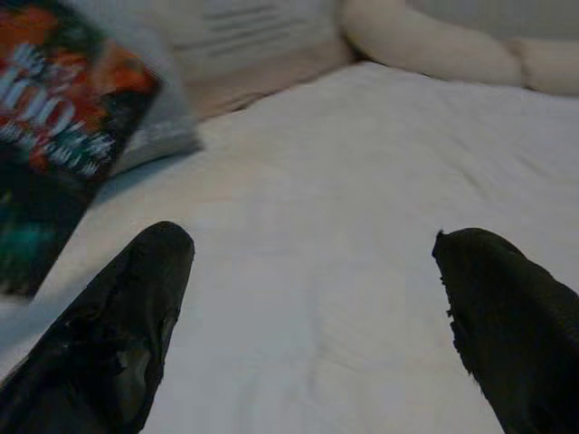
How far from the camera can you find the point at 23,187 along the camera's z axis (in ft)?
0.819

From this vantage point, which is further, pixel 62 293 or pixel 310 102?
pixel 310 102

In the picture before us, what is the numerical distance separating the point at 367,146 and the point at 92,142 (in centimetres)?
42.1

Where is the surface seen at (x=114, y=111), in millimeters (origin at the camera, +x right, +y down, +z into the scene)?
(-129, -74, 275)

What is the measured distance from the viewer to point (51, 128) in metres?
0.250

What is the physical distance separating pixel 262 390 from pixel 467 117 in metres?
0.664

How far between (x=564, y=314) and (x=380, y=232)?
0.359m

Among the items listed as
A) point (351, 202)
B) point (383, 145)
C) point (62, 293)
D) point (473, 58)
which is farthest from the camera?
point (473, 58)

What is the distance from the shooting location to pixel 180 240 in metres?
0.097

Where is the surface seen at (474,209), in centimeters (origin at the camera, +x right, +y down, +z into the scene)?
(23.5, -0.2, 45.8)

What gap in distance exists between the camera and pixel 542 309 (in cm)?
6.4

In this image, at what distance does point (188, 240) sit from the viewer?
0.103m

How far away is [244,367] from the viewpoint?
28.1 centimetres

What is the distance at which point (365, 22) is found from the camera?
96.0cm

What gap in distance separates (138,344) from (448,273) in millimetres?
76

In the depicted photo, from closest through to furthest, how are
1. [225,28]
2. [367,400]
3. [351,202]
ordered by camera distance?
[367,400] → [351,202] → [225,28]

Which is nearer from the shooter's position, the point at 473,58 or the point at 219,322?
the point at 219,322

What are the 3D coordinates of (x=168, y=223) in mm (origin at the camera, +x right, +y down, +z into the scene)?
(-32, 3, 99)

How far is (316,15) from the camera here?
922 millimetres

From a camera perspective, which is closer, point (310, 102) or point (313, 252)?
point (313, 252)

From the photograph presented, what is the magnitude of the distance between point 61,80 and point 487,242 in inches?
10.73

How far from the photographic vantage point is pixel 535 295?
0.067 m

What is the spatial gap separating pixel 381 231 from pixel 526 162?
31.7cm
